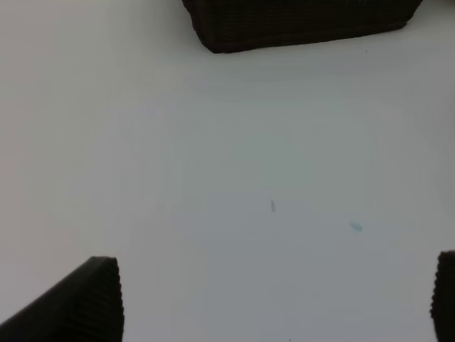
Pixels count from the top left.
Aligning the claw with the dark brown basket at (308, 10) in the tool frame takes 4 centimetres to the right and 1 centimetre up.
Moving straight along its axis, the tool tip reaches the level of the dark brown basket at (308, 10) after 40 centimetres.
